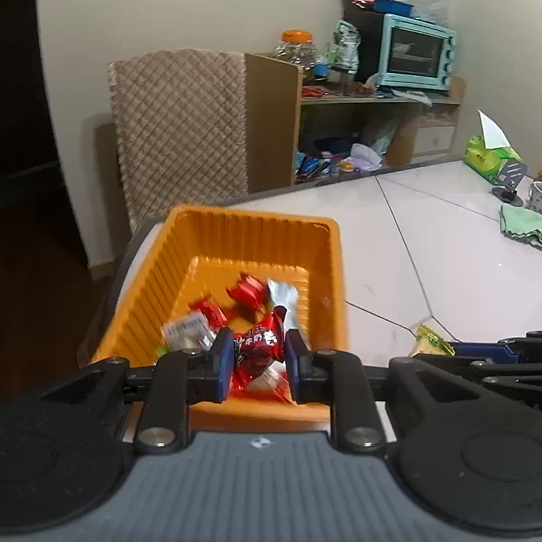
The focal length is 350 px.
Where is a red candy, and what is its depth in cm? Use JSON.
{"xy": [249, 291], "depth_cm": 38.5}
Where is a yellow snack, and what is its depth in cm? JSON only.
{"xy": [430, 342], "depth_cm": 20.1}
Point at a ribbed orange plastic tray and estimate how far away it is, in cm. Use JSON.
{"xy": [199, 253], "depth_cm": 47.1}
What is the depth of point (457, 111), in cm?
135.0
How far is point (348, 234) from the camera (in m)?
0.537
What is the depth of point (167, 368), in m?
0.091
